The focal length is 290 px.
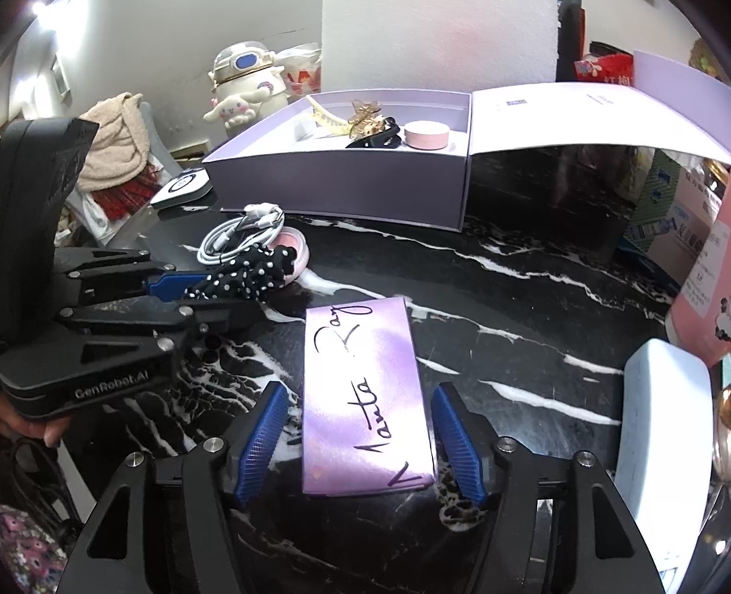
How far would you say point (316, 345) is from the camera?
13.0cm

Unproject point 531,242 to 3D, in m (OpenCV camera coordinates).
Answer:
(0.118, -0.040, 0.180)

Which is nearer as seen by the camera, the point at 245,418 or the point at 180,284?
the point at 245,418

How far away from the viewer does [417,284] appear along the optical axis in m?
0.166

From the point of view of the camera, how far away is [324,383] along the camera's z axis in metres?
0.117

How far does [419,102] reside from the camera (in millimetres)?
304

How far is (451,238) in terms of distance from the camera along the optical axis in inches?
7.43

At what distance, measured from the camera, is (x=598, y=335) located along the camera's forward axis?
0.128 meters

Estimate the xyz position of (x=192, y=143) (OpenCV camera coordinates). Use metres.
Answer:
(-0.647, -0.591, 0.840)

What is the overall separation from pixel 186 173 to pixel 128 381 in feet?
1.344

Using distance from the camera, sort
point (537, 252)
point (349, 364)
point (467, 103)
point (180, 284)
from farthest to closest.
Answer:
point (467, 103) → point (537, 252) → point (180, 284) → point (349, 364)

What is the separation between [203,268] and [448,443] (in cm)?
20.7

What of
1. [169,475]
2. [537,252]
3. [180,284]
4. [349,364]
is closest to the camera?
[169,475]

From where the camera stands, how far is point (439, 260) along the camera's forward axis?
0.581ft

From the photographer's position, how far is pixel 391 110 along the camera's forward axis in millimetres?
323

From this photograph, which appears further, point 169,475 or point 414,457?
point 414,457

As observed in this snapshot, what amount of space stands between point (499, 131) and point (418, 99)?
0.206m

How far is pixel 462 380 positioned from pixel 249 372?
4.30 inches

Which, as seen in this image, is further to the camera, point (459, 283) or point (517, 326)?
point (459, 283)

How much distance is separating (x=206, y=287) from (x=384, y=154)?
0.133m

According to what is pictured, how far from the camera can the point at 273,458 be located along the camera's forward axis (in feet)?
0.369

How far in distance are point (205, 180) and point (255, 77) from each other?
0.148 m

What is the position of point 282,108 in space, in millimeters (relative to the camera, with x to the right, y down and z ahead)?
(-110, -257, 320)
